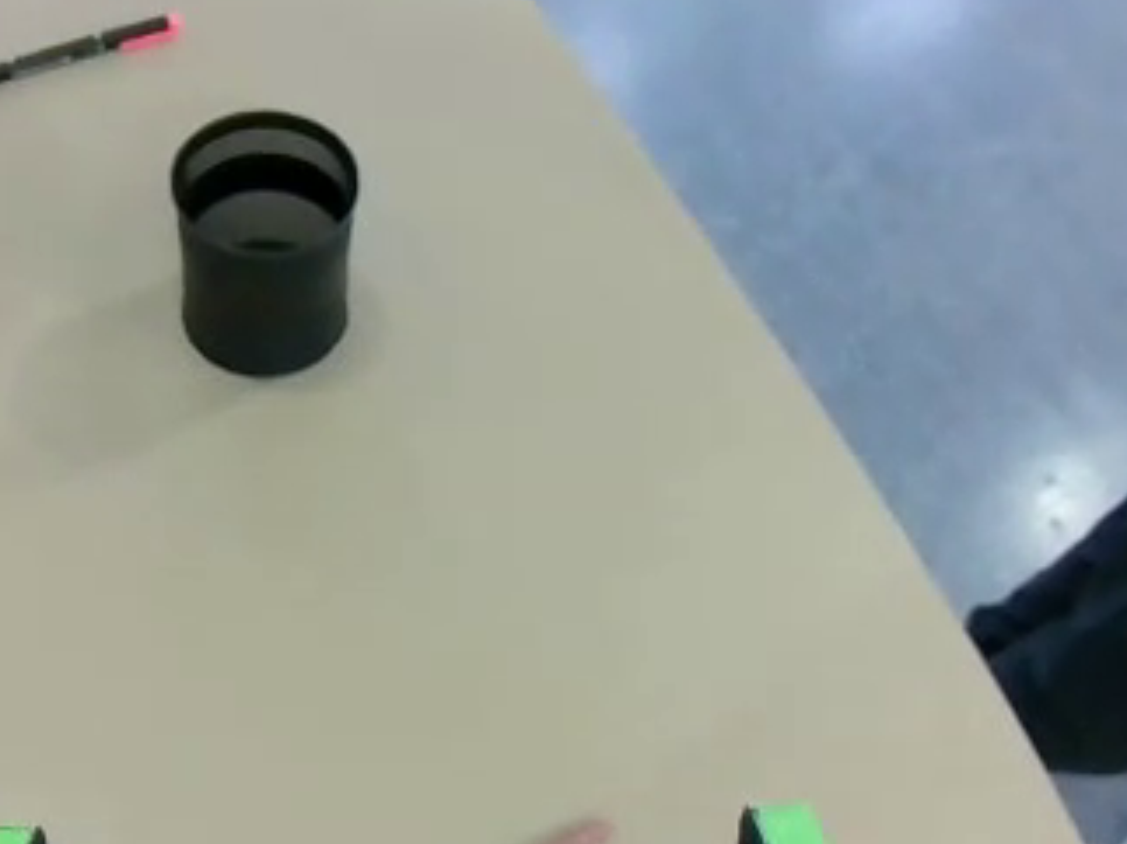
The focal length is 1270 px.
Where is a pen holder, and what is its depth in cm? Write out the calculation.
Location: (260, 176)
Edges: (264, 113), (264, 376)
Span in pixels = 376 − 113 = 263 px
Physical span ≈ 12.3 cm
Depth = focal length × physical span / span in pixels = 1270 × 12.3 / 263 = 59.4 cm
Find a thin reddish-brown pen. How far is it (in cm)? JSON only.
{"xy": [579, 838], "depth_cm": 51.4}
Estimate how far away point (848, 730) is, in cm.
54.7
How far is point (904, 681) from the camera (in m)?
0.559
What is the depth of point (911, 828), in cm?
52.7
